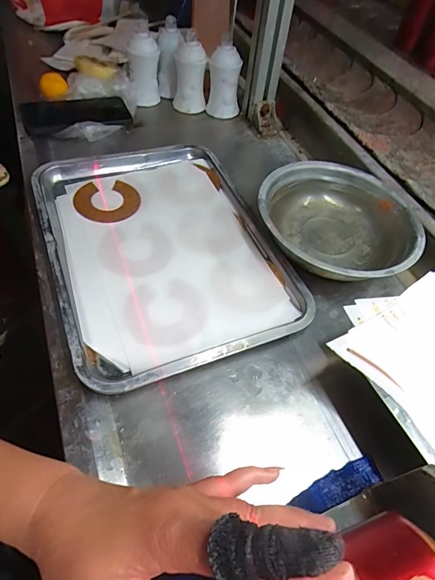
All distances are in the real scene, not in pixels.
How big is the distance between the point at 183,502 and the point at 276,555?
0.06 meters

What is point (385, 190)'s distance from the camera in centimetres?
50.4

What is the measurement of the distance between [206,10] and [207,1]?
1.4 cm

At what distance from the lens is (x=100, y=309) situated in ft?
1.30

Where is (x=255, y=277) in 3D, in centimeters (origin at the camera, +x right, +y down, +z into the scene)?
(4.6, -1.4, 44.1)

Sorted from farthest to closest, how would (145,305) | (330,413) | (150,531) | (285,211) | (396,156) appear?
(396,156) > (285,211) > (145,305) > (330,413) > (150,531)

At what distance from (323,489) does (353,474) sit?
0.03 meters

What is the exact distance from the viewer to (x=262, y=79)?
620mm

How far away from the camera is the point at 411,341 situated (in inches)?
13.94

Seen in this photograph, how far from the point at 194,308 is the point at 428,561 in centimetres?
27.7

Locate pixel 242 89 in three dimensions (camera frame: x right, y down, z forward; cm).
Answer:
(4.4, -34.9, 64.4)

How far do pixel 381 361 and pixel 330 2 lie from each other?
4.070 ft

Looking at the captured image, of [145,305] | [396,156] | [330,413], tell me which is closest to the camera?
[330,413]

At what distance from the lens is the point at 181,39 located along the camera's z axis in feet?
2.05

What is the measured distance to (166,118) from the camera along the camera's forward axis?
0.68 meters

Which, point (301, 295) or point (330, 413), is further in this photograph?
point (301, 295)

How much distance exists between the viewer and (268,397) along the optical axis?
0.36 metres

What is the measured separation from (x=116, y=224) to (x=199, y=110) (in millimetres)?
345

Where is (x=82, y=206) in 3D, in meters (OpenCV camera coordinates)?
(-0.177, -0.109, 0.484)

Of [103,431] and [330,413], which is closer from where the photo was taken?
[103,431]

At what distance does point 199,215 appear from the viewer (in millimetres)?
496

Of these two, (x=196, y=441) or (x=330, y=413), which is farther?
(x=330, y=413)

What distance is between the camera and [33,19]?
85.2 cm
